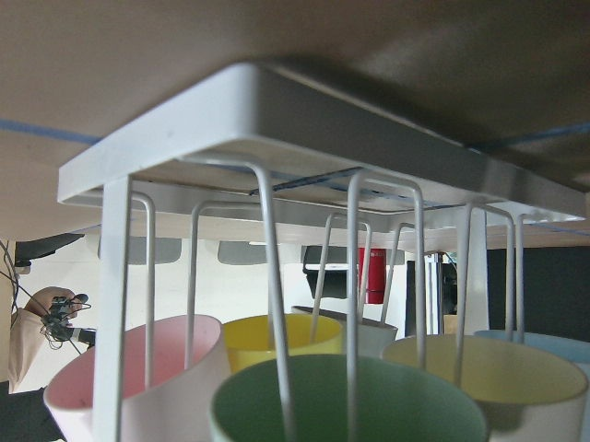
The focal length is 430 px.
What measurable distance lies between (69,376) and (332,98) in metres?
0.176

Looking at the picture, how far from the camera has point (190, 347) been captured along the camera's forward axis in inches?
7.57

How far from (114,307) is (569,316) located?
975 millimetres

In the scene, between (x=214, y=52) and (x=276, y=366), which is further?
(x=276, y=366)

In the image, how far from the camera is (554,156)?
152 mm

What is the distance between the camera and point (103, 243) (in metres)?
0.133

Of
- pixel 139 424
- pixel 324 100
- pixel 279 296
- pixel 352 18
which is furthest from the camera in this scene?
pixel 139 424

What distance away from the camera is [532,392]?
0.169 m

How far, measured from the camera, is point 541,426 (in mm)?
137

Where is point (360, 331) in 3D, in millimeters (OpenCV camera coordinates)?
(42, 69, 273)

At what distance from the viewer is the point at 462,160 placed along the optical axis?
0.139 m

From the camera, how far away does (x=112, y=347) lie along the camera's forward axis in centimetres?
12.3

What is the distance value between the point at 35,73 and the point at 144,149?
0.029 metres

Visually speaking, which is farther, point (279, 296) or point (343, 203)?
point (343, 203)

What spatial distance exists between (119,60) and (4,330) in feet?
3.718

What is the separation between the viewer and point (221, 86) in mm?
85

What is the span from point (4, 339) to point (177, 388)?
105.0 centimetres

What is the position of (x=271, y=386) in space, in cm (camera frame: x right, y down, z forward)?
(-0.8, 5.8, 15.2)

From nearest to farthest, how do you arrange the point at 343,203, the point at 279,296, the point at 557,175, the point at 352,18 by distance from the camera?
the point at 352,18 → the point at 279,296 → the point at 557,175 → the point at 343,203

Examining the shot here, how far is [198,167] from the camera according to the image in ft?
0.567

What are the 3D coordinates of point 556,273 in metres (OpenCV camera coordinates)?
(0.544, 0.103, 0.892)

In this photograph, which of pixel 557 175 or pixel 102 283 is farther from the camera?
pixel 557 175
